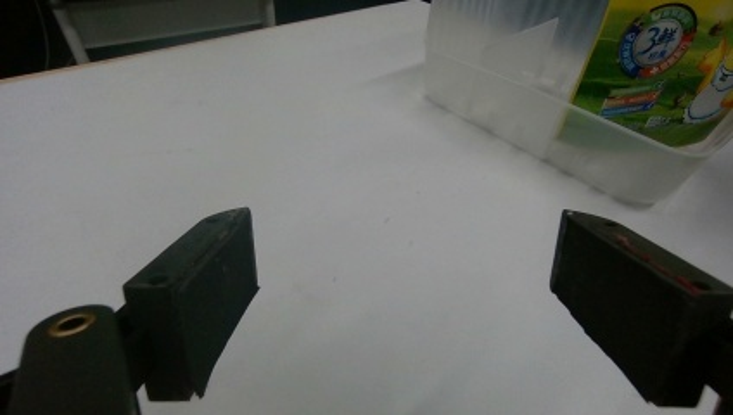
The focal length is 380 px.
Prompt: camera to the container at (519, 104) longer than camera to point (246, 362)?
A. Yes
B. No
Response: A

